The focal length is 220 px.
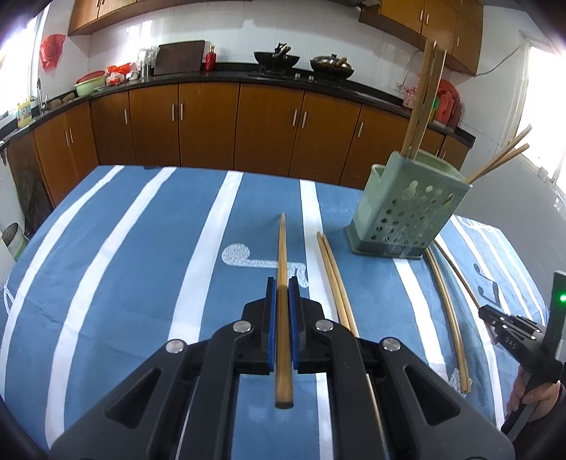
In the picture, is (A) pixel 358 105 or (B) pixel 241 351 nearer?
(B) pixel 241 351

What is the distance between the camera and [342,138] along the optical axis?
51.05 inches

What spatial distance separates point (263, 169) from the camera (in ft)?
4.690

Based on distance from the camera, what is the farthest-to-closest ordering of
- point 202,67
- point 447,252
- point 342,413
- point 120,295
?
point 202,67 > point 447,252 > point 120,295 > point 342,413

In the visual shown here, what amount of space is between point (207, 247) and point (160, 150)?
1370mm

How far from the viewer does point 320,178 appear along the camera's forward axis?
4.955ft

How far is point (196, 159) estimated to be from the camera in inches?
52.22

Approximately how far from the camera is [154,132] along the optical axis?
1.145m

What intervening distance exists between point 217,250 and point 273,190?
156 millimetres

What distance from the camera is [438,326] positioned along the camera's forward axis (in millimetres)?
202

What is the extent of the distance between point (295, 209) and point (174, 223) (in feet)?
0.579

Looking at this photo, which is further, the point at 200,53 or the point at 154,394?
the point at 200,53

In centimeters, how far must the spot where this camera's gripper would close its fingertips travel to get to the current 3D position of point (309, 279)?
11.2

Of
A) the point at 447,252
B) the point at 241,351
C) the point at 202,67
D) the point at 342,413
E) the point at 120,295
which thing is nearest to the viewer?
the point at 342,413

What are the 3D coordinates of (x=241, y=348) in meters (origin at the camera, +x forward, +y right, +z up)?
(0.069, -0.015, -0.042)

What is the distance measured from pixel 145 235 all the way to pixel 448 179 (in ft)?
1.222

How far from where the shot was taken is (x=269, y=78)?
1.055 meters

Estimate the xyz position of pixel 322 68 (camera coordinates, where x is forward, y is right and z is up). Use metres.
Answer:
(1.159, 0.269, 1.104)

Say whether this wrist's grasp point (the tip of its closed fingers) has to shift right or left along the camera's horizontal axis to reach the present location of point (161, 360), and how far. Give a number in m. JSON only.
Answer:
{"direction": "left", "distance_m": 0.040}

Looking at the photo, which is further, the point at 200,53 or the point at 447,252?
the point at 200,53

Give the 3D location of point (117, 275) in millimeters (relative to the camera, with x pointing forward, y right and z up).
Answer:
(188, -185, -49)

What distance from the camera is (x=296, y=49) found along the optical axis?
4.212 feet

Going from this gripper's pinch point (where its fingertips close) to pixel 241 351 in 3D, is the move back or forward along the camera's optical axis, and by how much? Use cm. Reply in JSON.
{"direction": "back", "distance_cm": 6.3}

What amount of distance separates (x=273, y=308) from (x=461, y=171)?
2.178m

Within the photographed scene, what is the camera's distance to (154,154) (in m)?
1.256

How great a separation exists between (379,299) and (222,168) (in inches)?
54.10

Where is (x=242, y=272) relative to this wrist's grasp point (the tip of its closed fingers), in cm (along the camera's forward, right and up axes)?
(9.7, -4.3, -1.0)
